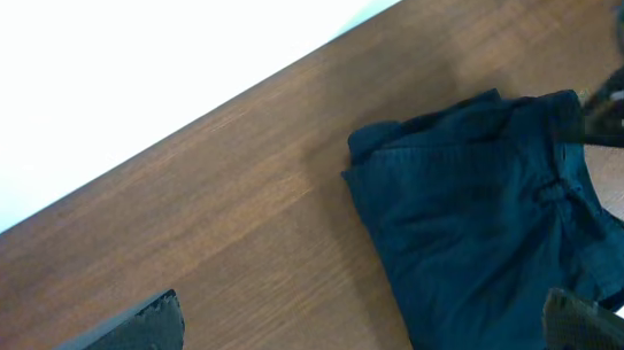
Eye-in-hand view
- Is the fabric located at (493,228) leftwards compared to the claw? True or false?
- false
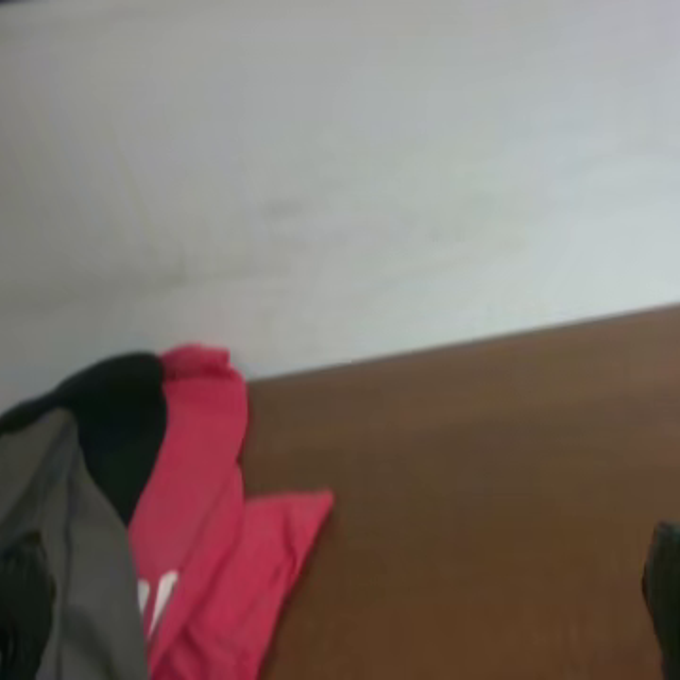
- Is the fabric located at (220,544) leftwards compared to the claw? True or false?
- true
